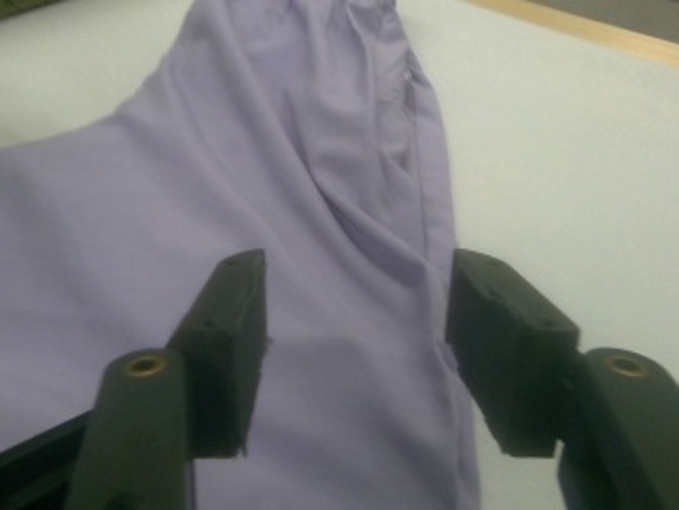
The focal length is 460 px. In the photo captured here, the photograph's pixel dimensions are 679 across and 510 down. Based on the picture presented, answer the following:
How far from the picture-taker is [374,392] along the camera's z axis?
16.3 cm

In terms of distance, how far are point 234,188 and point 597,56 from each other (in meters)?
0.29

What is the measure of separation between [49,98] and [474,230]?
0.878 feet

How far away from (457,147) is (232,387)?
222mm

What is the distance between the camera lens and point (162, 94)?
9.94 inches

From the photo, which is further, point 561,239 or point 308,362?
point 561,239

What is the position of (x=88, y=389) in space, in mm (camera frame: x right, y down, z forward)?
(-87, 47, 155)

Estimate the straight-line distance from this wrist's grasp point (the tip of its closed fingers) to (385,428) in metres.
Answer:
0.07

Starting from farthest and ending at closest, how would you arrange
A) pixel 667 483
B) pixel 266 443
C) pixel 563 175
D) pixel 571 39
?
pixel 571 39
pixel 563 175
pixel 266 443
pixel 667 483

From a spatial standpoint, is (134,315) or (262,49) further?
(262,49)

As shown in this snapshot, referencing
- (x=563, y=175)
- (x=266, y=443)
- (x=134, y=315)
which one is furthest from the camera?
(x=563, y=175)

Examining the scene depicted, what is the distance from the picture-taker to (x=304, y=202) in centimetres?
20.5

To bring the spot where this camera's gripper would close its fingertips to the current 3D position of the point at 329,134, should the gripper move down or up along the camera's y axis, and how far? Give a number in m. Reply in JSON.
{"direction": "up", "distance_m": 0.065}

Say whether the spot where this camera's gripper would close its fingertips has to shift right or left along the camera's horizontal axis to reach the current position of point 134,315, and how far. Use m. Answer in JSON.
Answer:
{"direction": "left", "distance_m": 0.081}

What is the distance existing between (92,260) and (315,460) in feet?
0.38

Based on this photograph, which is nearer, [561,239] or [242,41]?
[561,239]

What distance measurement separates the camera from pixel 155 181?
0.21 m

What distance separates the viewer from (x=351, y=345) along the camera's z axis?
0.17 meters

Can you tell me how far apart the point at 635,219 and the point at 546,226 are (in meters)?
0.04

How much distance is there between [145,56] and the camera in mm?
318

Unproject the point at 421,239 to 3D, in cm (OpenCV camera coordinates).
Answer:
(3.7, -0.7, 21.1)

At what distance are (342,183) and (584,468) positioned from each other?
0.17 metres

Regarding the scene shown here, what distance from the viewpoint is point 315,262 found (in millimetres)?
198

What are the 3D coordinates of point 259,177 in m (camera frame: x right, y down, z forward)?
(-0.038, -0.037, 0.218)

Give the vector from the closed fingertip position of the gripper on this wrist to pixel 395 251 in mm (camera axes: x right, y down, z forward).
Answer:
(20, -8, 82)

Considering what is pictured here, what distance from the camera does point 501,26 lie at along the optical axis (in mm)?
366

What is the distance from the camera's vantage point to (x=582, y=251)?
0.21 metres
